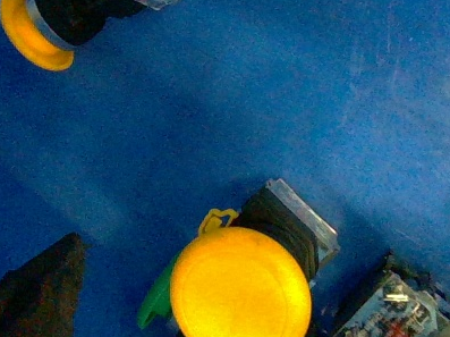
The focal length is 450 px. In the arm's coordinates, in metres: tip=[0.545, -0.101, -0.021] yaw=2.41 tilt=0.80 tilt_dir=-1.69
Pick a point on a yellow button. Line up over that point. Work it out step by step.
Yellow button: pixel (239, 287)
Spot straight below the gripper: (278, 249)
Error right in the picture ≈ -0.009 m
Error up in the picture ≈ -0.009 m
Picture right, in the arm's axes = (cos(yaw), sin(yaw)) = (cos(2.41), sin(2.41)) = (-0.744, 0.668)
Picture up, in the arm's axes = (-sin(yaw), cos(yaw)) = (-0.668, -0.744)
Move = error right * picture right + error up * picture up = -0.009 * (-0.744, 0.668) + (-0.009) * (-0.668, -0.744) = (0.013, 0.001) m
Goal = tip + move = (0.545, -0.101) + (0.013, 0.001) = (0.558, -0.100) m
Length of the move = sqrt(0.013^2 + 0.001^2) = 0.013 m
Lined up to begin with (within 0.02 m)? 0.013 < 0.02, so yes
